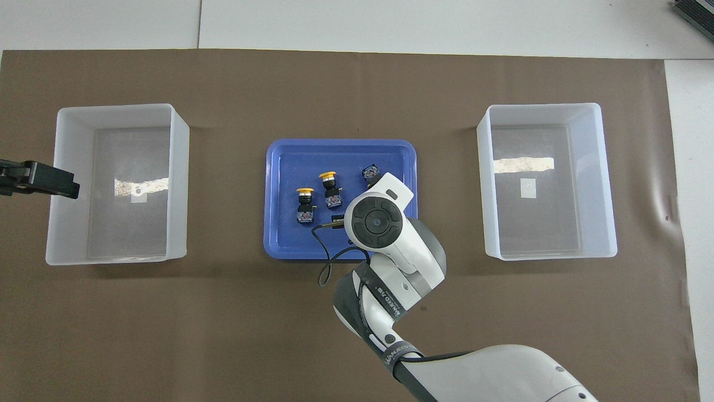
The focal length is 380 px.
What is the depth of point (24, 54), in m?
0.93
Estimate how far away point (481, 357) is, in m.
0.42
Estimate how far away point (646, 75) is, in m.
0.93
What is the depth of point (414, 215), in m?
0.85
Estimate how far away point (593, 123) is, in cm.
83.0
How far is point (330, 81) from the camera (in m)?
0.92
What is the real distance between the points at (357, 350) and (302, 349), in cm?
12.0
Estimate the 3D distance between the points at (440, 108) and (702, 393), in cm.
84.0
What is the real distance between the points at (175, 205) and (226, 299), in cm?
23.4
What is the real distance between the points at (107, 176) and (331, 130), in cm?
53.0
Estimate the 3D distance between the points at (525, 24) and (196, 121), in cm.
83.5
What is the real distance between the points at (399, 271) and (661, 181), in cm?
74.8
